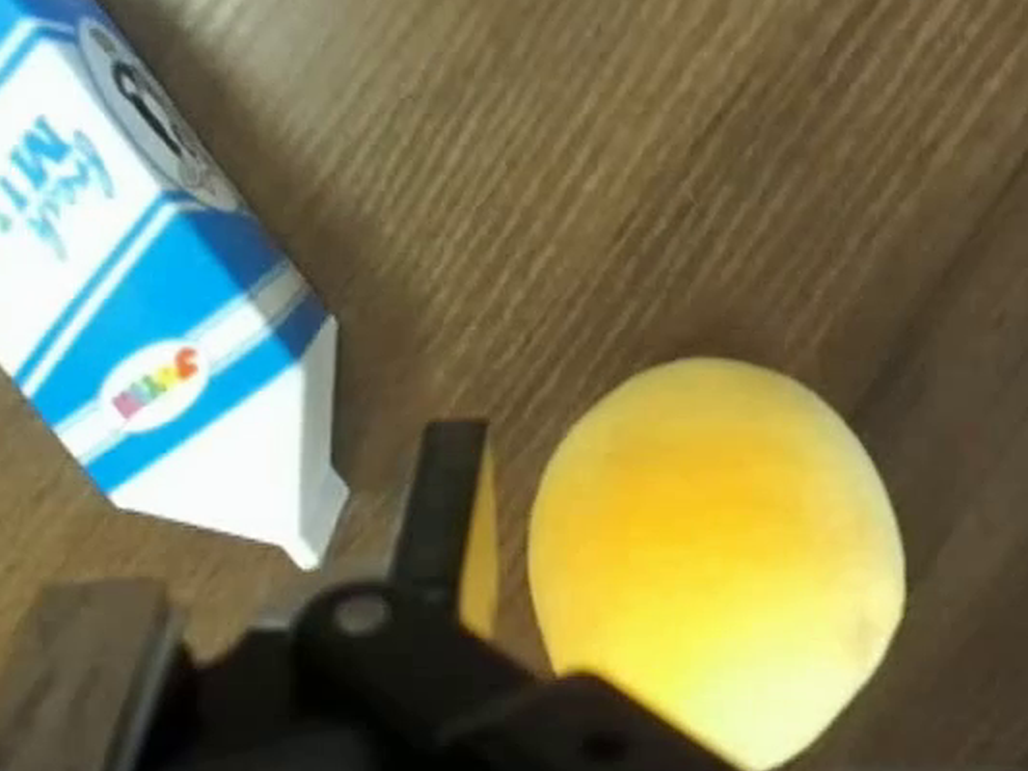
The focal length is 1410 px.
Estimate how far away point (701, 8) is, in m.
0.25
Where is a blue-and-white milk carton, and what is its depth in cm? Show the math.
Position in the image: (70, 238)
Edge pixels: (5, 371), (233, 184)
Apparent size = √((233 - 5)² + (371 - 184)²) = 295 px
True size ≈ 4.6 cm
Depth = focal length · true size / apparent size = 1410 · 4.6 / 295 = 22.0 cm
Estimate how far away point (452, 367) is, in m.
0.26
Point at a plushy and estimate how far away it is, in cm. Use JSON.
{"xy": [716, 554], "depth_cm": 20.6}
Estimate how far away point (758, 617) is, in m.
0.20
